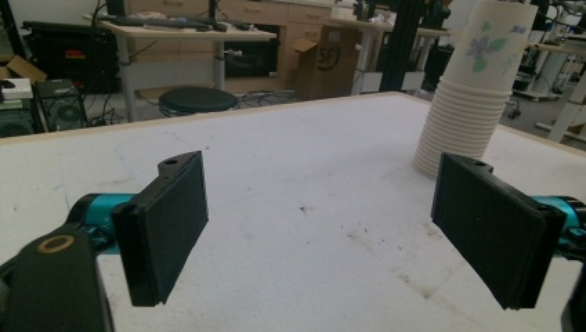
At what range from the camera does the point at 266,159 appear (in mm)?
355

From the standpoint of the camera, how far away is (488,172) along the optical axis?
87 mm

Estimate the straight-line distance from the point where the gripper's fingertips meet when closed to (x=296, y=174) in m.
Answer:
0.218

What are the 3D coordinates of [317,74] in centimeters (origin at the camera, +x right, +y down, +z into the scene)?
(21.2, -81.8, 267.4)

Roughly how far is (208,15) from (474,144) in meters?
2.193

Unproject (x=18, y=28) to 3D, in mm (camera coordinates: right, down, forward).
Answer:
(-1966, -984, 2139)

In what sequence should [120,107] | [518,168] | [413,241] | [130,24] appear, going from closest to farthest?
[413,241] → [518,168] → [130,24] → [120,107]

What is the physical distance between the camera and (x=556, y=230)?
63 mm

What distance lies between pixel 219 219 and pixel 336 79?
2.683 metres

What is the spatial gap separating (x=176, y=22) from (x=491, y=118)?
1.559 meters

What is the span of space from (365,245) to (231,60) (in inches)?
108.20

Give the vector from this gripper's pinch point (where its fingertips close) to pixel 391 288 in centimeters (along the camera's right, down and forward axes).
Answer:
(5.9, 7.7, 9.3)

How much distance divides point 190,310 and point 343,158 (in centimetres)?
25.9

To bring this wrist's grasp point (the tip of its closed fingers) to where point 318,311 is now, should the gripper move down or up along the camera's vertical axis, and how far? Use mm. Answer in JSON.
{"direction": "down", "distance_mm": 82}

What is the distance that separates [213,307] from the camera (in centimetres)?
17.9

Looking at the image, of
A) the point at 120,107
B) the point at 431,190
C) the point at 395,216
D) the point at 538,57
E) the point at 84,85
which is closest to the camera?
the point at 395,216

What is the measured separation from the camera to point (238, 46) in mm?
2675

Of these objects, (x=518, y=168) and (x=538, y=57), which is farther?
(x=538, y=57)

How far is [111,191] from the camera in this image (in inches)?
10.60

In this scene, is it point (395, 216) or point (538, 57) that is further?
point (538, 57)

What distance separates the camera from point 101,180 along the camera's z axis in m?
0.282

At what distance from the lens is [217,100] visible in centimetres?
122.9

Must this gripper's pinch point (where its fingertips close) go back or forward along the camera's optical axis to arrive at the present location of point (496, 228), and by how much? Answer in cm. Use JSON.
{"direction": "back", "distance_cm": 3.8}

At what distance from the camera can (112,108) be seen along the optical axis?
2.053 metres

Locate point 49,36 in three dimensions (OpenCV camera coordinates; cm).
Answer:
(-177.3, -93.8, 216.2)

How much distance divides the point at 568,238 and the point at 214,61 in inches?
84.57
